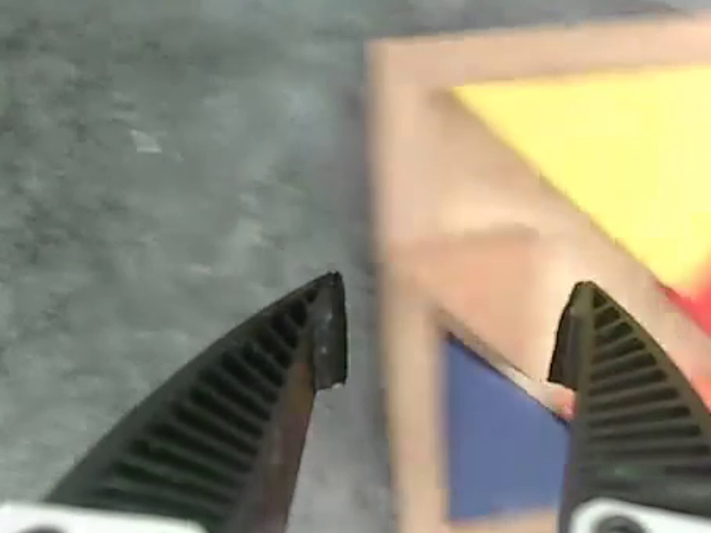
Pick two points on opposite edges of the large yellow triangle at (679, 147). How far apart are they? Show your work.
Actual size ≈ 4.8 cm
Opposite edges: (673, 68), (690, 290)
Apparent size = √((690 - 673)² + (290 - 68)²) = 223 px
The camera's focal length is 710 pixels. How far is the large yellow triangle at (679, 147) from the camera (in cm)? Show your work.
Distance from the camera = focal length × actual size / apparent size = 710 × 4.8 / 223 = 15.3 cm
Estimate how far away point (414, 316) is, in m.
0.152
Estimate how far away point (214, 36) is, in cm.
13.6
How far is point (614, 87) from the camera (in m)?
0.139
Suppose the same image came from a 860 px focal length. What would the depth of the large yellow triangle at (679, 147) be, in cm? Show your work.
Distance from the camera = focal length × actual size / apparent size = 860 × 4.8 / 223 = 18.5 cm
